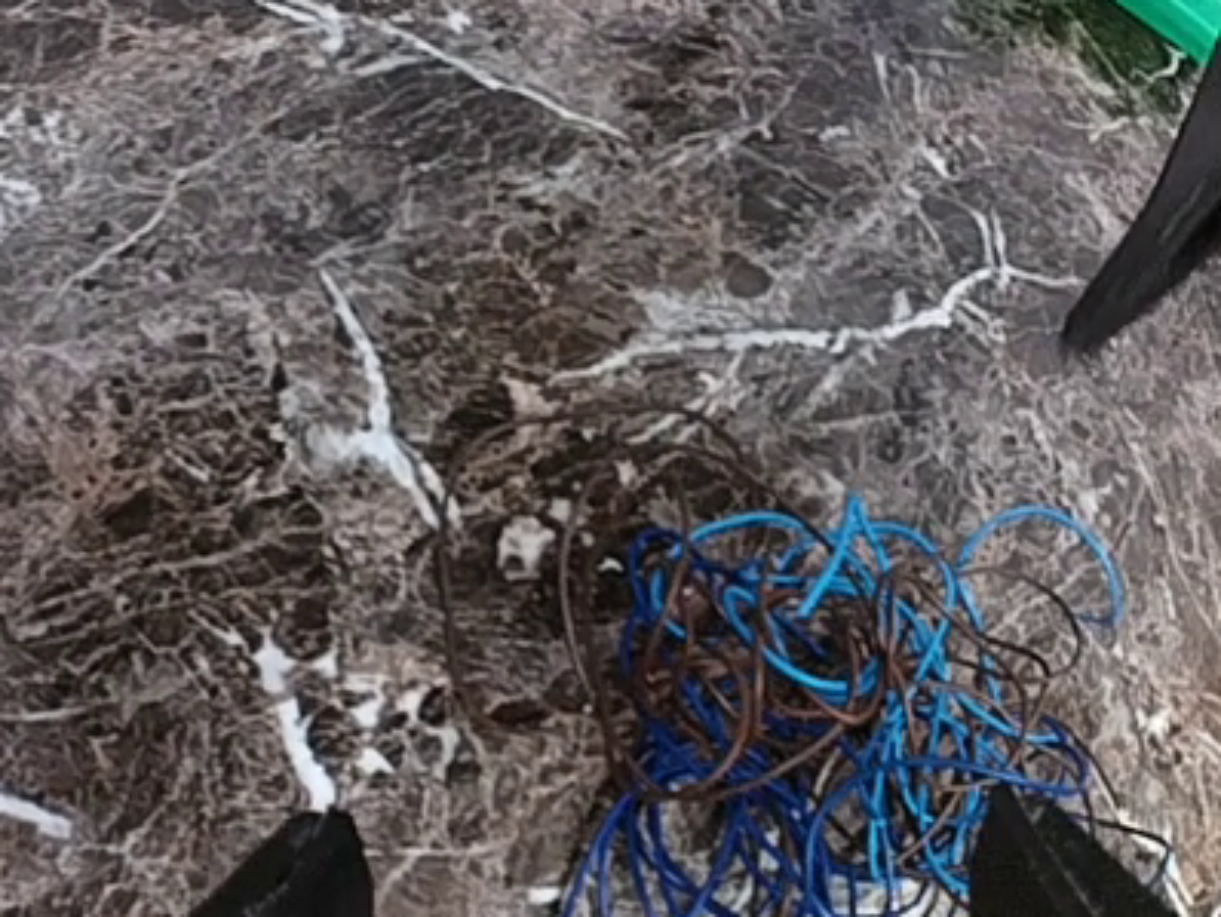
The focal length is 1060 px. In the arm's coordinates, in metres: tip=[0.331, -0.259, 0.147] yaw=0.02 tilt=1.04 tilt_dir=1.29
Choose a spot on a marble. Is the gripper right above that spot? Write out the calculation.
Marble: pixel (262, 72)
Spot straight below the gripper: (385, 866)
Error right in the image ≈ -0.058 m
Error up in the image ≈ 0.195 m
Image right, in the arm's axes = (cos(yaw), sin(yaw)) = (cos(0.02), sin(0.02)) = (1.000, 0.020)
Image up, in the arm's axes = (-sin(yaw), cos(yaw)) = (-0.020, 1.000)
Move = error right · image right + error up · image up = -0.058 · (1.000, 0.020) + 0.195 · (-0.020, 1.000) = (-0.062, 0.194) m
Target = tip + move = (0.331, -0.259) + (-0.062, 0.194) = (0.269, -0.065) m
Length of the move = √((-0.062)² + 0.194²) = 0.204 m
Lined up (within 0.02 m)? 0.204 ≥ 0.02, so no
